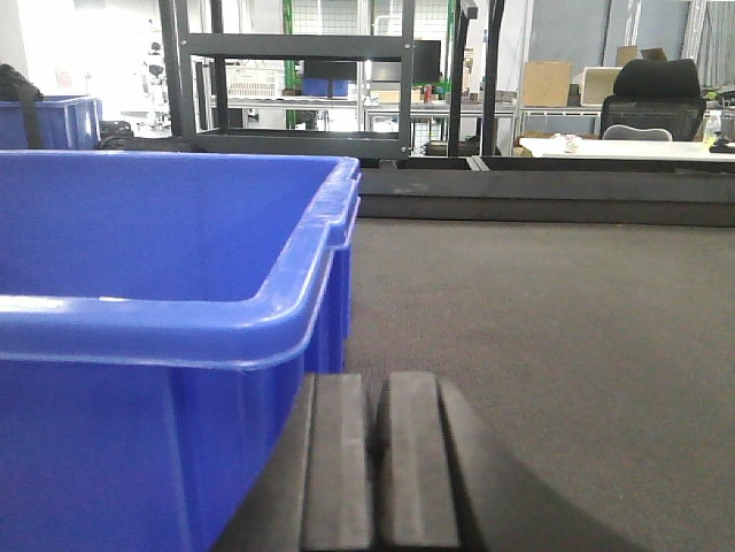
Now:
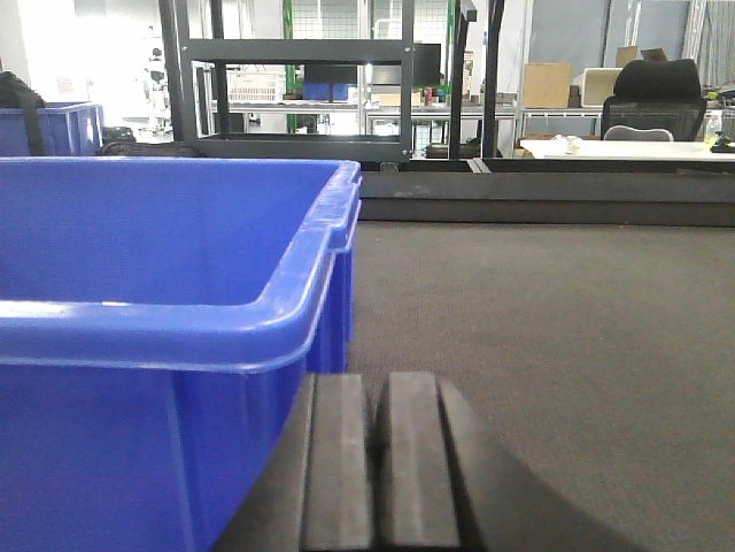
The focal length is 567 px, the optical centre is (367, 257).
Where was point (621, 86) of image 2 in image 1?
[621, 85]
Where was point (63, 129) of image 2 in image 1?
[61, 122]
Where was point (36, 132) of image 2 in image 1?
[34, 126]
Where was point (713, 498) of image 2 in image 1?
[710, 498]
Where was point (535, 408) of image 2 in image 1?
[533, 407]
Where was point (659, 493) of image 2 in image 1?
[656, 492]
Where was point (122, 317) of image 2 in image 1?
[121, 312]
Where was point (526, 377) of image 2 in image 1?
[524, 375]
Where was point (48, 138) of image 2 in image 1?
[46, 131]
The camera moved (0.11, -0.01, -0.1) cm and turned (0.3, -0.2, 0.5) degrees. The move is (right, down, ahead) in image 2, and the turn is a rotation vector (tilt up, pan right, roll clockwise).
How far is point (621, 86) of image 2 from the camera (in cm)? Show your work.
Match in image 1: (621, 85)
Lens distortion: small
With the camera's turn undone = (621, 85) rotated by (-0.3, 0.2, -0.5) degrees = (621, 86)
Parallax in x = 621 - 621 = 0 px, too small to triangulate
Estimated depth: about 295.3 cm
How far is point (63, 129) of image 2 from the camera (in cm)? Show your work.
Match in image 1: (61, 122)
Lens distortion: small
With the camera's turn undone = (61, 122) rotated by (-0.3, 0.2, -0.5) degrees = (63, 128)
Parallax in y = 128 - 129 = -1 px, too small to triangulate
Estimated depth: about 148.2 cm
